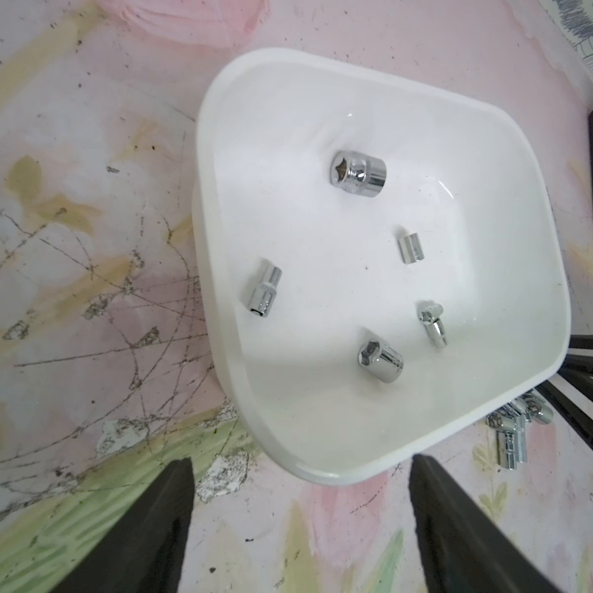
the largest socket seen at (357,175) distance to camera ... 21.2 cm
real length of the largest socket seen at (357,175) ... 3.7 cm
